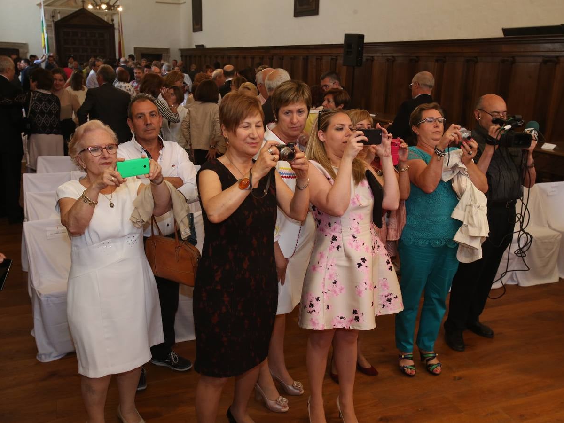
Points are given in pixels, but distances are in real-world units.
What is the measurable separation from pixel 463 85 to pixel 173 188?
23.1 ft

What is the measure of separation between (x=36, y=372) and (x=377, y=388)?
6.62ft

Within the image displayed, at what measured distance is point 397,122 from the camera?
5.54m

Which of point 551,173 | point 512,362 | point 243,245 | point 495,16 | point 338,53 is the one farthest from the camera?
point 338,53

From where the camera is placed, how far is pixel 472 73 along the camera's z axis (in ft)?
26.5

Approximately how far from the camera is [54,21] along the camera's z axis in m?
20.2

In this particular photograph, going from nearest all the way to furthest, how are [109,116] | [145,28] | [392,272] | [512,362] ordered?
[392,272]
[512,362]
[109,116]
[145,28]

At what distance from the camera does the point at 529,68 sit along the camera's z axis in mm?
7170

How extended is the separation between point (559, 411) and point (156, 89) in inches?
165

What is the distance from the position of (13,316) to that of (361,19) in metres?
9.17

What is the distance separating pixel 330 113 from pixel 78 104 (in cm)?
510

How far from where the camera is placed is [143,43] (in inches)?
845

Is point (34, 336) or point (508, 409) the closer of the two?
point (508, 409)

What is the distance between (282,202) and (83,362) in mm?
1105

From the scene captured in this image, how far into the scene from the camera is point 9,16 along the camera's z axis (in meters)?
19.9

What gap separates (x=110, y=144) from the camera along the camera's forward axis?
7.44ft

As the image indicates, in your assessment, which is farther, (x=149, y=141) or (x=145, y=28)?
(x=145, y=28)

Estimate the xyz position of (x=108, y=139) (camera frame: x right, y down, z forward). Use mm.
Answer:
(-754, -314, 2280)

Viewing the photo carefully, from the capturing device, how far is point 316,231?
8.44ft

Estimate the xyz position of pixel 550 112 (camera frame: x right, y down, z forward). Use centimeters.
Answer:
(362, -134, 702)

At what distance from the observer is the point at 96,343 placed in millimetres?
2239

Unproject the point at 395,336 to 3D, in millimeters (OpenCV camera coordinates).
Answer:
(734, 807, 3374)

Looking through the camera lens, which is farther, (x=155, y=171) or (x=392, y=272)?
(x=392, y=272)
